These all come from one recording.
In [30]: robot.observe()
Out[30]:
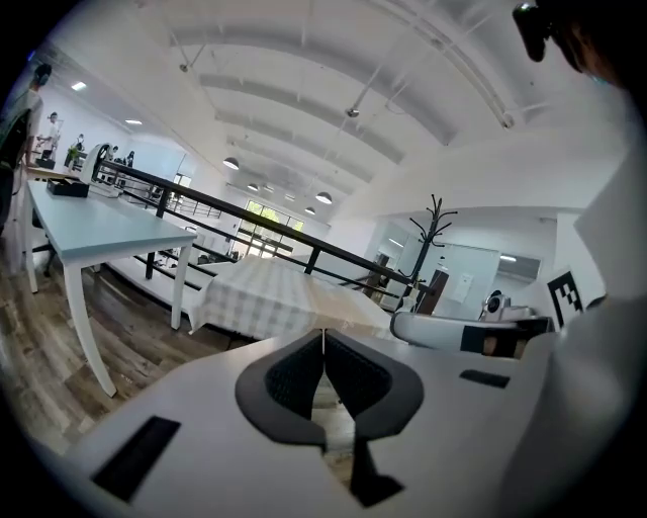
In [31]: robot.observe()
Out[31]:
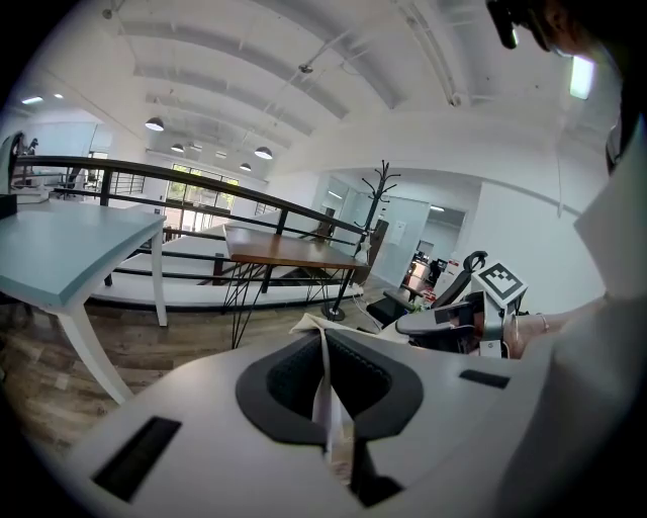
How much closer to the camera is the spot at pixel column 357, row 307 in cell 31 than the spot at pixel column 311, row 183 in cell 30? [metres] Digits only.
3.73

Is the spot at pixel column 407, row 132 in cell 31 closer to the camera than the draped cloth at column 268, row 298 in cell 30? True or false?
False

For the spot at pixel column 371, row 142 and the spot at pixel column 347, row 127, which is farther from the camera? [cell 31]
spot at pixel column 347, row 127

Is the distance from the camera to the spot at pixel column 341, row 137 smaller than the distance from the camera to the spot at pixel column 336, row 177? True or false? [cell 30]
True

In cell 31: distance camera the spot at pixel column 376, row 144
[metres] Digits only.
2.40

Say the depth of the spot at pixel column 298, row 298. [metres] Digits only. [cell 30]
0.64

